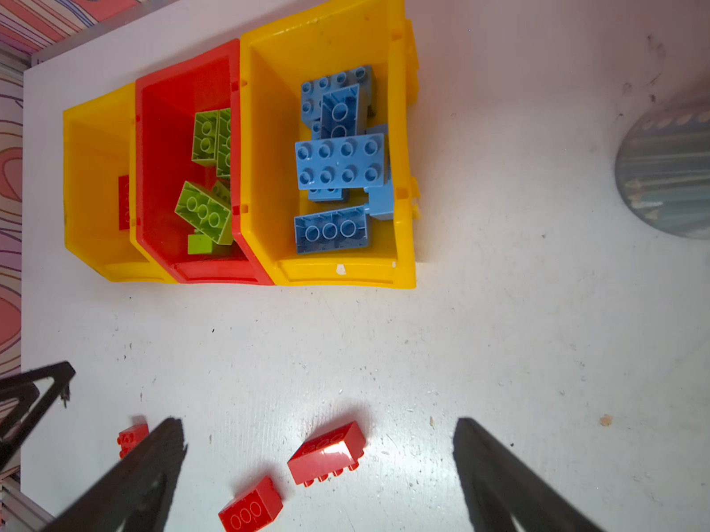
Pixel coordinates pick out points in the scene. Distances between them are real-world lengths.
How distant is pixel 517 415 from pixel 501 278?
9.4 centimetres

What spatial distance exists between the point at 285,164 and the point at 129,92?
16.5 cm

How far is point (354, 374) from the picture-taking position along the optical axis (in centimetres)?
27.3

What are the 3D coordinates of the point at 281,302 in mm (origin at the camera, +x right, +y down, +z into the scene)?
(-76, 34, 294)

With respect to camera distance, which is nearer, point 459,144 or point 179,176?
point 459,144

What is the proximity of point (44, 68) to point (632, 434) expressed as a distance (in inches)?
32.54

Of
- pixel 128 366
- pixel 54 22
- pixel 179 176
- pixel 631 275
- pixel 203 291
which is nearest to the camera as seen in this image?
pixel 631 275

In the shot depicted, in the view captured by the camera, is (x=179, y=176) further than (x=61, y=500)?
No

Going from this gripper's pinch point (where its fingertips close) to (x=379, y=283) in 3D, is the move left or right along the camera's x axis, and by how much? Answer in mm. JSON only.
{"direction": "right", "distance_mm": 31}

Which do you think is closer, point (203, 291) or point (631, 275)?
point (631, 275)

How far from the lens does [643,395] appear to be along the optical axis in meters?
0.217

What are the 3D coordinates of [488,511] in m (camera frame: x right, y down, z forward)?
(0.035, 0.061, 0.086)

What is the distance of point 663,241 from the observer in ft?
0.702

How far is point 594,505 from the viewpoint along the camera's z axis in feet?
0.736

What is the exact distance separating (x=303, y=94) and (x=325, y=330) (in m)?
0.200

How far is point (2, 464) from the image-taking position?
18.0 cm

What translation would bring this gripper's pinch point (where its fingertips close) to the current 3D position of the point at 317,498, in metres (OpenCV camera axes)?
(-0.023, 0.158, 0.191)

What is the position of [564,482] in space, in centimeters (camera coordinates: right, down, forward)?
(14.2, 13.9, 22.9)

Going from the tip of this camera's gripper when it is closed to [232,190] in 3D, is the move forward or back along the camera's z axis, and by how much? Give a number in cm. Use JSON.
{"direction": "forward", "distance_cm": 12.2}

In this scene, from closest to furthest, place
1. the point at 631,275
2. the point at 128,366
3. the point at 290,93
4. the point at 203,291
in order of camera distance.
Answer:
1. the point at 631,275
2. the point at 290,93
3. the point at 203,291
4. the point at 128,366

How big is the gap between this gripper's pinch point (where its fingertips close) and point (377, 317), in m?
0.176

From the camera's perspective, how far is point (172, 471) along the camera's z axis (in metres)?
0.080

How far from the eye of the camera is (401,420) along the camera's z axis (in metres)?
0.261

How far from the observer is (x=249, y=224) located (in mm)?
209

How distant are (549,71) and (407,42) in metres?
0.113

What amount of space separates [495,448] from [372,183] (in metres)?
0.154

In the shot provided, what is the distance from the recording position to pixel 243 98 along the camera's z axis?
0.695 ft
